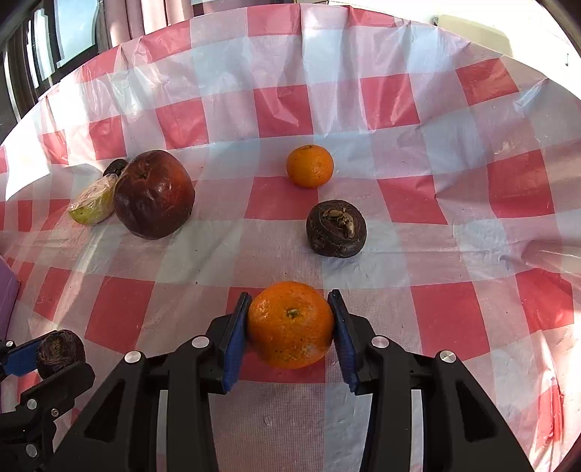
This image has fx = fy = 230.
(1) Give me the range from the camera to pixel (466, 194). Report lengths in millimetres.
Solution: Roughly 154mm
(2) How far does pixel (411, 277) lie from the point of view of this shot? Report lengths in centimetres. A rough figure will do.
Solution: Roughly 14cm
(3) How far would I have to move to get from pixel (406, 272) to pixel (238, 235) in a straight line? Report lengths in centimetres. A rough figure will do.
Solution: Roughly 12cm
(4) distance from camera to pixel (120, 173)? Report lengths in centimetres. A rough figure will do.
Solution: Roughly 19cm
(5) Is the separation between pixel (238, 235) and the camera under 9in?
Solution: Yes
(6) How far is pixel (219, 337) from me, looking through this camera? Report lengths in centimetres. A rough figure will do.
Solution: Roughly 8cm
